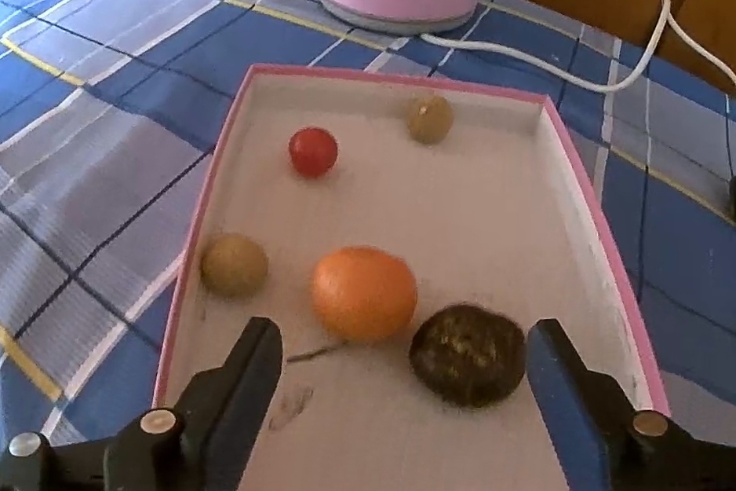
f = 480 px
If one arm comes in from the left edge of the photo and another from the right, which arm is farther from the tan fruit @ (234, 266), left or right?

right

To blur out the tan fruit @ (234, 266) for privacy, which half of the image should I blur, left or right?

left

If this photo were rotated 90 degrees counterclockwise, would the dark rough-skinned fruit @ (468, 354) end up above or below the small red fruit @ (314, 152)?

above

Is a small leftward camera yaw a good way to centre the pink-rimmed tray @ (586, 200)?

no

